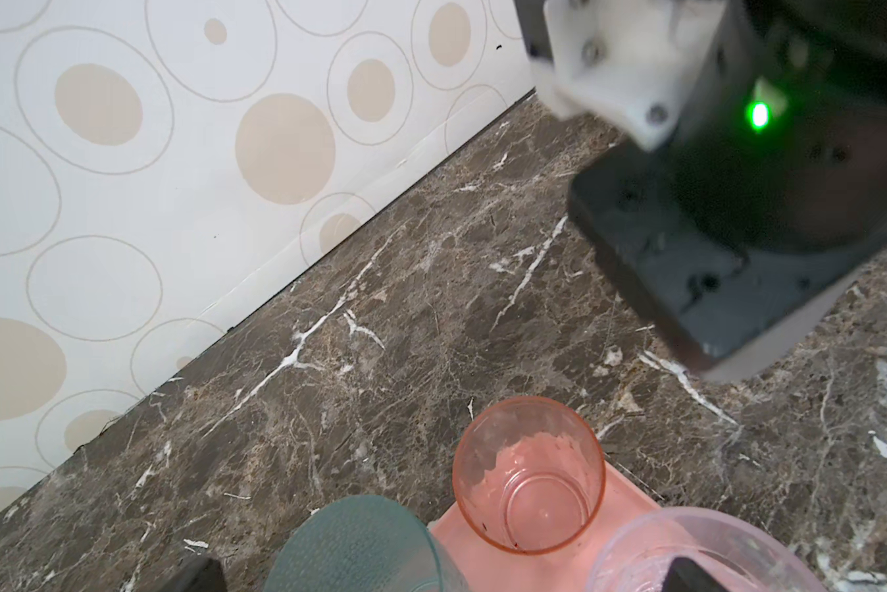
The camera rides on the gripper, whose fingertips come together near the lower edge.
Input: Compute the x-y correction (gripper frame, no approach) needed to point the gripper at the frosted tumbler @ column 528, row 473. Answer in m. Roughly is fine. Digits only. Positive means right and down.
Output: (0.06, 0.12)
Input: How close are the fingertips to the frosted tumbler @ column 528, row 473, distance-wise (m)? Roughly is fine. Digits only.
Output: 0.21
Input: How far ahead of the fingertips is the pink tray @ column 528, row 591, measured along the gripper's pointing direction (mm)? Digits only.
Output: 103
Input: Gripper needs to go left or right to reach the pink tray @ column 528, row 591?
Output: right
